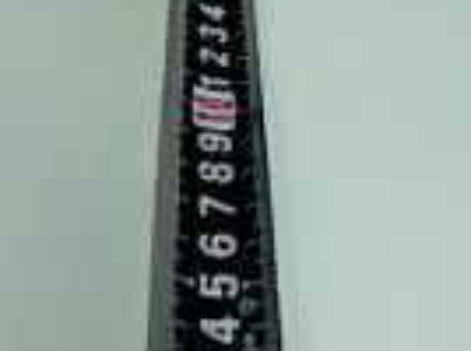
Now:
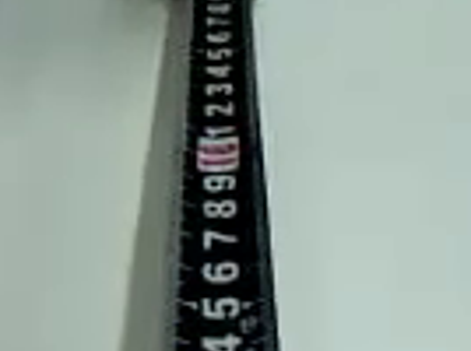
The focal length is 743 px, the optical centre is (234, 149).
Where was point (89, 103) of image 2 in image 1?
out of view
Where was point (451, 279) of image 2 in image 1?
out of view
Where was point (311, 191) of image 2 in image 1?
out of view
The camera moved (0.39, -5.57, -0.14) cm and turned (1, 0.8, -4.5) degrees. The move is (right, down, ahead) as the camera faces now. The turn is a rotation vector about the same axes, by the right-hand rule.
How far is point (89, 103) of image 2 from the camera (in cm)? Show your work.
In image 1: out of view, so can't triangulate
Depth ≈ 24.7 cm
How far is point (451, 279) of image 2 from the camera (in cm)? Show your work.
In image 1: out of view, so can't triangulate
Depth ≈ 21.1 cm
